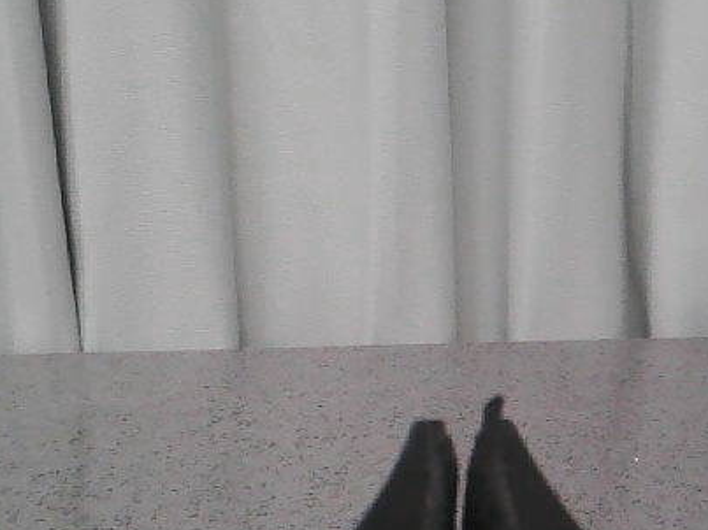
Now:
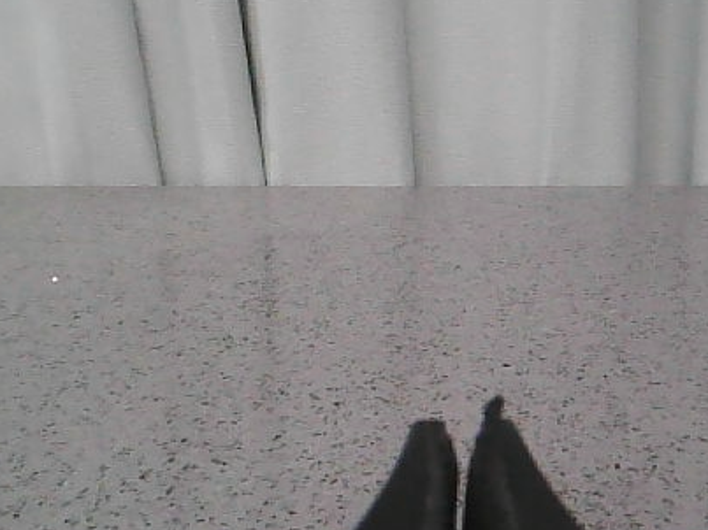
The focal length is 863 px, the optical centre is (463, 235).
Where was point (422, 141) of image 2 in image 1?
[248, 301]
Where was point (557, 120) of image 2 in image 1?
[379, 282]
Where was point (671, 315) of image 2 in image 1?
hidden
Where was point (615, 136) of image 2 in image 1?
[435, 296]
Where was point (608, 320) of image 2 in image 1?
hidden
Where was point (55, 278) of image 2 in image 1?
out of view
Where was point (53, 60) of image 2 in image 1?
out of view
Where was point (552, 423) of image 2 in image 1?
out of view
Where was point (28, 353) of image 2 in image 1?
out of view
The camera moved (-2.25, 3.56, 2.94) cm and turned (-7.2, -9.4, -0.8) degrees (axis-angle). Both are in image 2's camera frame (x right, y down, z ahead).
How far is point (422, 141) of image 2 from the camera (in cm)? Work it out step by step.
Match in image 1: (248, 301)
Lens distortion: small
With the camera's turn undone = (248, 301) rotated by (7.2, 9.4, 0.8) degrees = (394, 190)
Shift in y = 190 - 141 = 49 px
Pixels from centre = 190 - 235 = -45 px
Depth = (focal length × move down - pixels from centre × move ahead) / shift = (863 × 3.56 - (-45) × 2.94) / 49 = (3072.28 - (-132.3)) / 49 = 3204.58 / 49 = 65.4 cm
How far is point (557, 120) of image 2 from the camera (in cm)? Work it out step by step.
Match in image 1: (379, 282)
Lens distortion: small
With the camera's turn undone = (379, 282) rotated by (7.2, 9.4, 0.8) degrees = (521, 173)
Shift in y = 173 - 120 = 53 px
Pixels from centre = 173 - 235 = -62 px
Depth = (focal length × move down - pixels from centre × move ahead) / shift = (863 × 3.56 - (-62) × 2.94) / 53 = (3072.28 - (-182.28)) / 53 = 3254.56 / 53 = 61.4 cm
